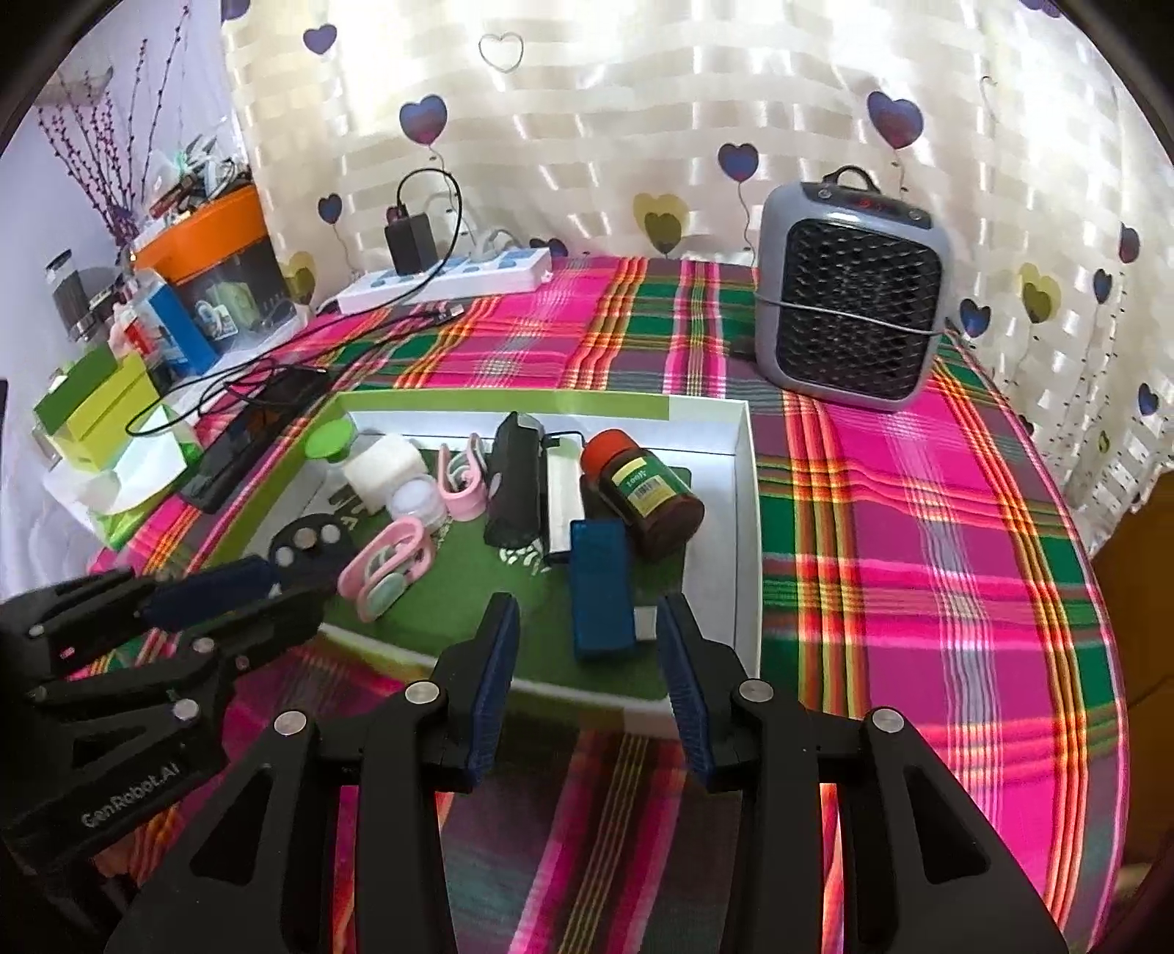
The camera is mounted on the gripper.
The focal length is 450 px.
For the red lid to get to the black disc, it must be dragged across the image to the left.
Relative to the blue box @ (602, 587), the black disc is on the left in the image.
